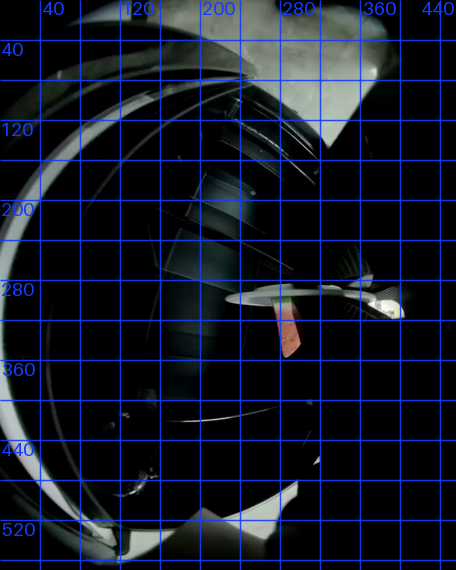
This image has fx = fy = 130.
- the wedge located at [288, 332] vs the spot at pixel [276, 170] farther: the spot at pixel [276, 170]
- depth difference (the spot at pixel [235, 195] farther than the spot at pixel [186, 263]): 10.3 centimetres
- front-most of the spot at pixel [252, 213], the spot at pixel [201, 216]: the spot at pixel [201, 216]
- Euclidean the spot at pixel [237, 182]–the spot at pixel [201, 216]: 23.1 centimetres
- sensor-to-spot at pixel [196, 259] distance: 32.5 centimetres
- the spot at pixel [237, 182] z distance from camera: 42.2 centimetres
